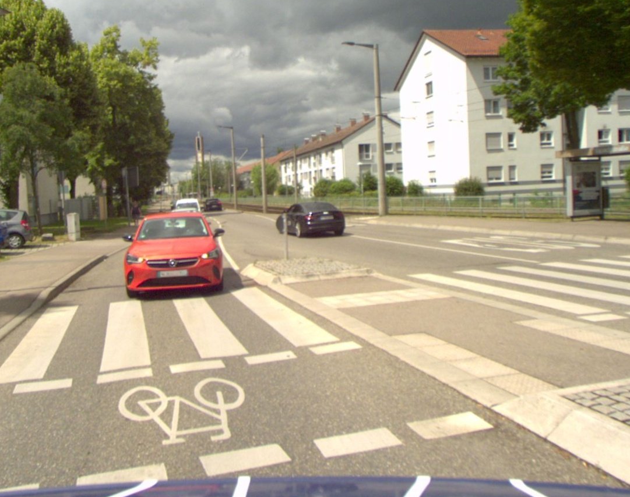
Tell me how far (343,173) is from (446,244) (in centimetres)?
5806

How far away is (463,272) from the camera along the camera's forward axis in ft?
36.9

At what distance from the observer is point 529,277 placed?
10.5 m

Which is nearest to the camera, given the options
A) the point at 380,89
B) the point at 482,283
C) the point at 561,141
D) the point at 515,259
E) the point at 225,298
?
the point at 225,298

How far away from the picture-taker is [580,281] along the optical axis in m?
9.92

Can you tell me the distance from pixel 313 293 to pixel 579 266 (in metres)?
5.94

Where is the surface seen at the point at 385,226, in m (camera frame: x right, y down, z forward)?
(2.94, -1.04, 24.19)

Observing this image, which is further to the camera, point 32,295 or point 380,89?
point 380,89

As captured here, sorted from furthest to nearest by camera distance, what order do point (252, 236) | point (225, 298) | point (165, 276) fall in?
1. point (252, 236)
2. point (225, 298)
3. point (165, 276)

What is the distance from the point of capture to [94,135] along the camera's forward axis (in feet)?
94.3

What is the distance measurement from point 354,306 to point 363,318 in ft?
2.42

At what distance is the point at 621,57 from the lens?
656 inches

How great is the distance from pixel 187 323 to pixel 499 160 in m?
41.9

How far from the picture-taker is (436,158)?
163 feet

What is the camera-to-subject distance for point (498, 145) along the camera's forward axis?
4480 centimetres

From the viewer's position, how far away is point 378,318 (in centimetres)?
713

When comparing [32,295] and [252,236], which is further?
[252,236]

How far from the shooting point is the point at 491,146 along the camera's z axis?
44.7m

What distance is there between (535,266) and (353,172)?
6147 cm

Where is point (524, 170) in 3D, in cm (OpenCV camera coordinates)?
(1659, -653, 4556)

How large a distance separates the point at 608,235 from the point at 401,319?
10.7 meters

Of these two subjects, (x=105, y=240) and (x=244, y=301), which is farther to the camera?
(x=105, y=240)

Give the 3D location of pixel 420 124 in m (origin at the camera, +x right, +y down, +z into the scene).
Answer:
(9.73, -12.05, 52.21)
